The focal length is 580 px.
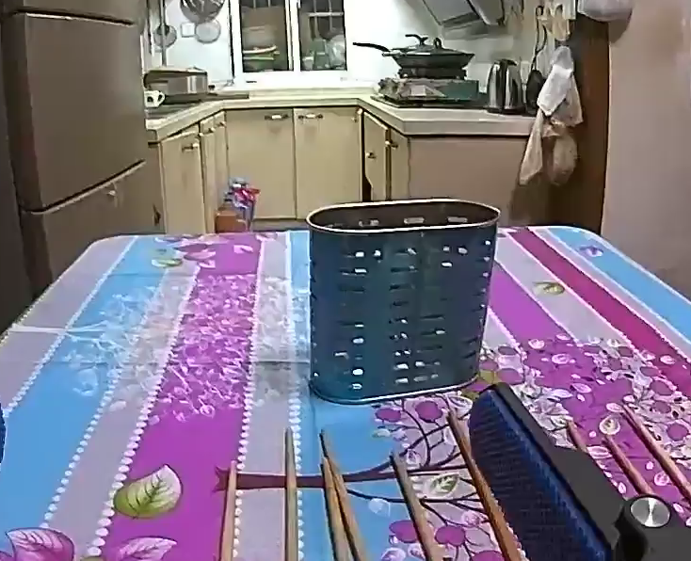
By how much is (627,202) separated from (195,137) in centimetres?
170.5

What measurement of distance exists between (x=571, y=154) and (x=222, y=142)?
2.037 meters

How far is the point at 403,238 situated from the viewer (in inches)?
16.20

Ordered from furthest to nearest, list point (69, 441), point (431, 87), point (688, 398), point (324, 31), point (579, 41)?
point (324, 31)
point (431, 87)
point (579, 41)
point (688, 398)
point (69, 441)

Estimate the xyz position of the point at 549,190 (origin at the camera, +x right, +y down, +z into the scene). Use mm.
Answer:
(714, -290, 1908)

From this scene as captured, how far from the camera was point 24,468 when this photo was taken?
0.347 m

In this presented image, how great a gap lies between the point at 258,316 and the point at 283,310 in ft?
0.095

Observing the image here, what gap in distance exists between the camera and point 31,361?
1.583 ft

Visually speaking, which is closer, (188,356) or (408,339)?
(408,339)

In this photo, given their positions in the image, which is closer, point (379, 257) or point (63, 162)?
point (379, 257)

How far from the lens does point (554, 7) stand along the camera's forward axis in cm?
155.8

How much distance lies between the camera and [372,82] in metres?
3.599

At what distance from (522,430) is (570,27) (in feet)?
5.735

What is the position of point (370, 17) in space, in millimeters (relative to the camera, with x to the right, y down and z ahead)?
(209, -1673, 3469)

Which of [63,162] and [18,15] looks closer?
[18,15]

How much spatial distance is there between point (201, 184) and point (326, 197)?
3.431ft

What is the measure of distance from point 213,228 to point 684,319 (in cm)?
248.0

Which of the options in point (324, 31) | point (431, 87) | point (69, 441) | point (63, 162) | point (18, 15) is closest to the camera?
point (69, 441)

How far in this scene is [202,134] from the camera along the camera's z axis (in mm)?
2492

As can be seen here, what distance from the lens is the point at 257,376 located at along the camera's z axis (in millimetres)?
488

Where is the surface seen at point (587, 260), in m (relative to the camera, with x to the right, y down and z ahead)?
(0.339, -0.021, 0.757)

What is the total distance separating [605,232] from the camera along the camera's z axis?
5.487 feet

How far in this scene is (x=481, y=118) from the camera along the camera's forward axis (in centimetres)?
193.4
